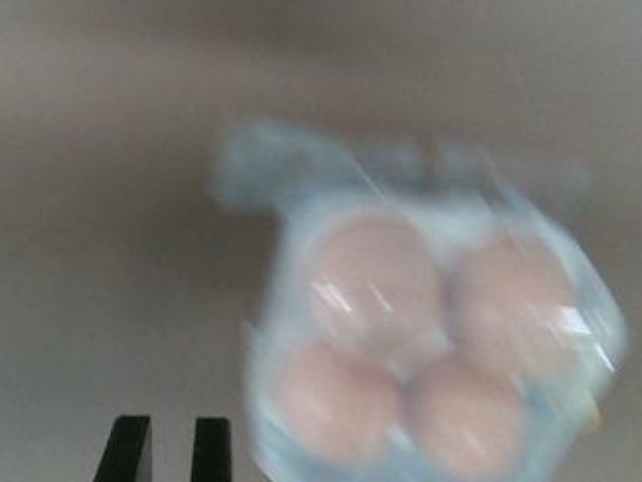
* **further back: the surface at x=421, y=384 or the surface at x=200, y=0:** The surface at x=421, y=384
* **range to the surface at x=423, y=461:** 290 mm
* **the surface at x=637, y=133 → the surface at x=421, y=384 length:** 120 mm
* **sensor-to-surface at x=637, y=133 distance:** 292 mm
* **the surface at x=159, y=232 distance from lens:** 277 mm
